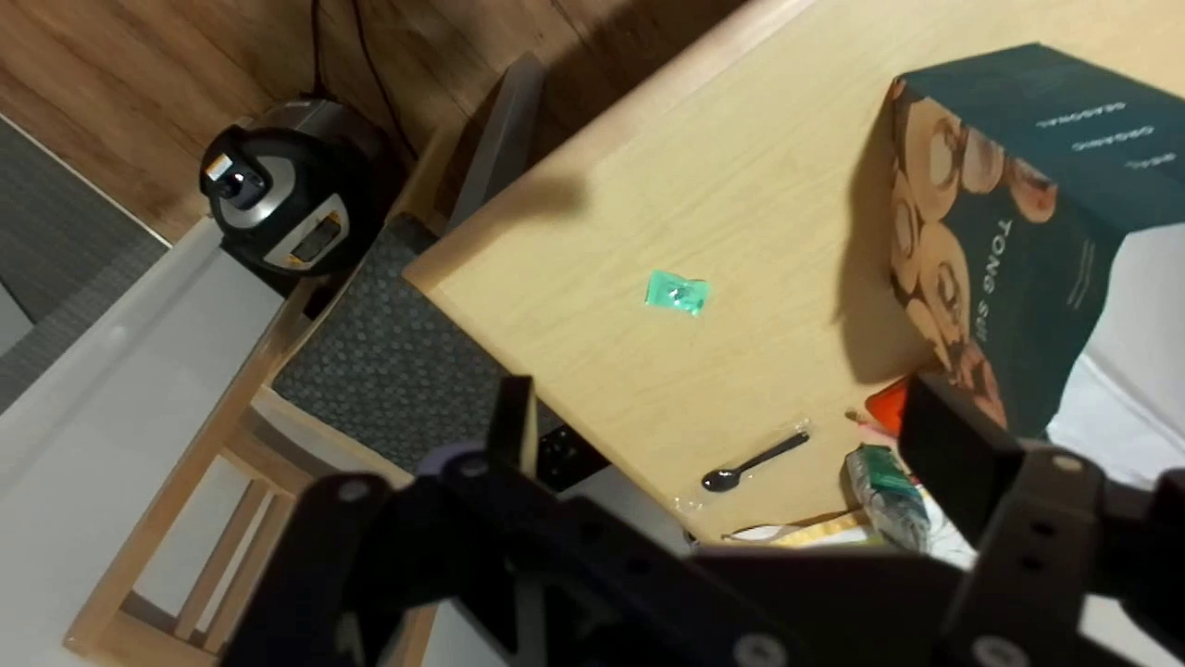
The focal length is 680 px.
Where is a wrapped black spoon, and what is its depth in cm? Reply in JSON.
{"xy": [754, 462], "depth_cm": 78.1}
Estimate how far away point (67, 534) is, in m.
0.91
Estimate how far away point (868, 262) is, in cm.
63.3
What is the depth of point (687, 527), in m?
0.84
